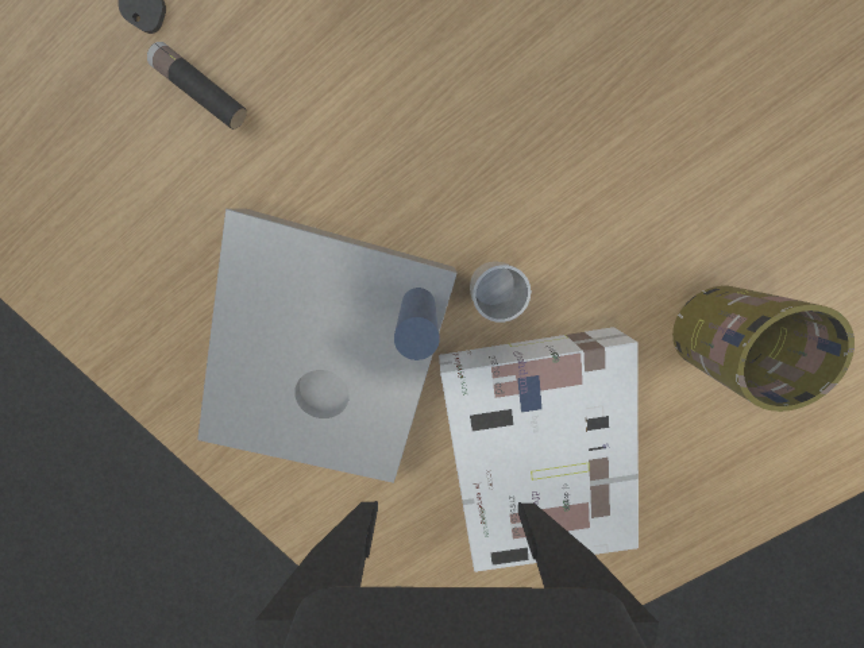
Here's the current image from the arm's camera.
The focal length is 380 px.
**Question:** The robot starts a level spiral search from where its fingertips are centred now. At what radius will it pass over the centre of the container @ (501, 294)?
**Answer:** 8.6 cm

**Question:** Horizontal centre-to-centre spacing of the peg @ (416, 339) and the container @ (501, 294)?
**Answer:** 5.0 cm

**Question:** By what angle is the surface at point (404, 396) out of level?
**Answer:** 0°

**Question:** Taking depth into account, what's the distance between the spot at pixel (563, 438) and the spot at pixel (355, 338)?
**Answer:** 15.1 cm

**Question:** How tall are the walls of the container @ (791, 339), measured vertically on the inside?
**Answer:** 5.8 cm

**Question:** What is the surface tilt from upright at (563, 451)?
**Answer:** 90°

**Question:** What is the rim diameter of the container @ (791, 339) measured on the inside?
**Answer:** 5.6 cm

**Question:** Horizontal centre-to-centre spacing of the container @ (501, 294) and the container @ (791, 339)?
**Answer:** 16.1 cm

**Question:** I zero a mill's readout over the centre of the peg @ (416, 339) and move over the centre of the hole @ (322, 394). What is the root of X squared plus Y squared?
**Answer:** 8.7 cm

